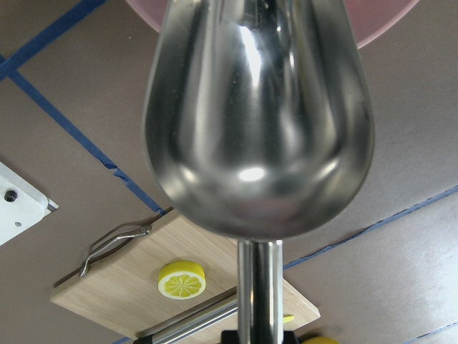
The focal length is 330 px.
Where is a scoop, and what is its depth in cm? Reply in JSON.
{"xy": [257, 122], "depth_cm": 9.3}
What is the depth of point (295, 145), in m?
0.096
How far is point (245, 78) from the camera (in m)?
0.091
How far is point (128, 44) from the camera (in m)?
0.270
